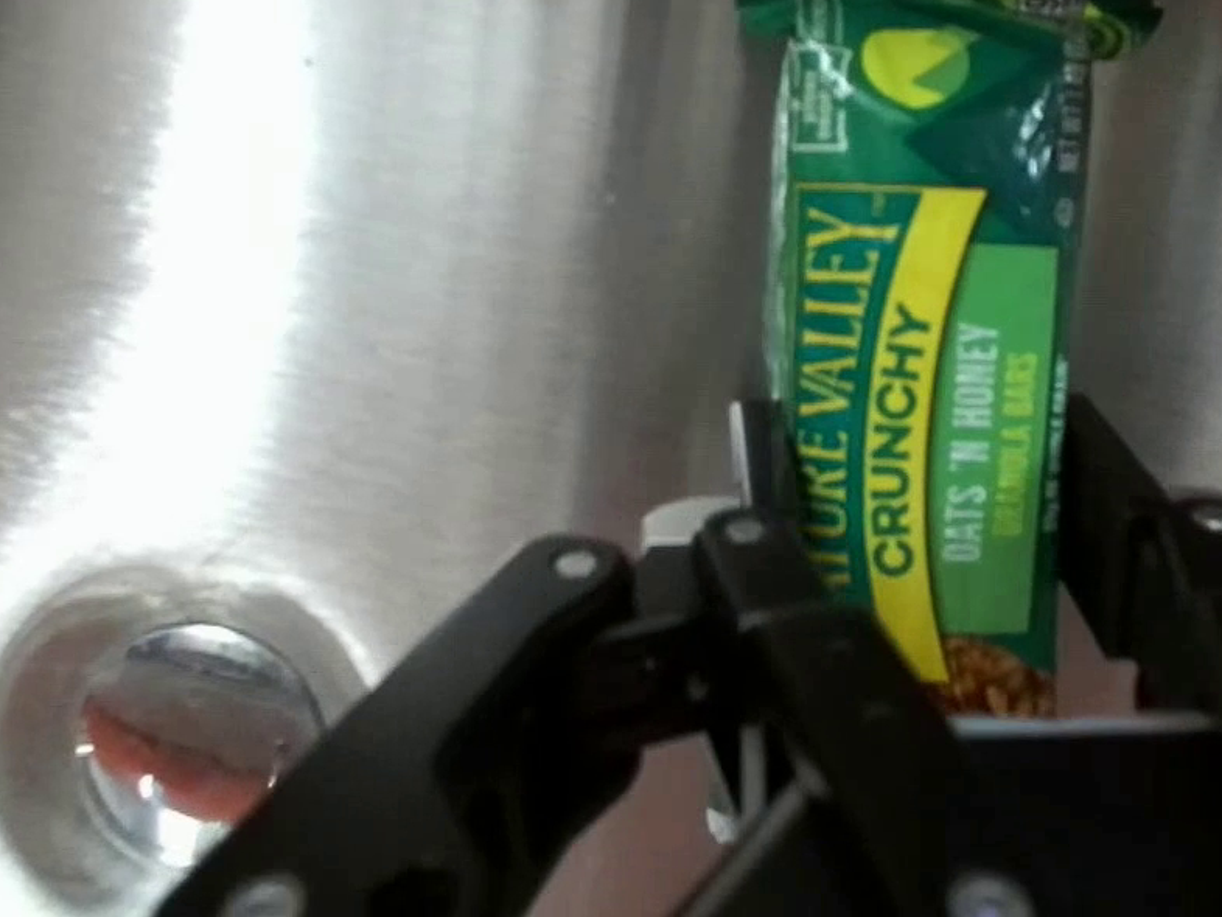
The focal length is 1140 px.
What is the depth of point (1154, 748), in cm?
9.5
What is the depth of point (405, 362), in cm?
18.0
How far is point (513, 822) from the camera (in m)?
0.10
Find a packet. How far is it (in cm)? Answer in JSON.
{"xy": [949, 34], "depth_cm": 14.5}
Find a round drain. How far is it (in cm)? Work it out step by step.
Position in the image: (202, 718)
Opposite edges: (99, 811), (265, 645)
Apparent span = √((265 − 99)² + (811 − 645)²) = 235 px
Actual span ≈ 4.1 cm
Distance from the camera = focal length × actual span ÷ apparent span = 1140 × 4.1 ÷ 235 = 19.9 cm
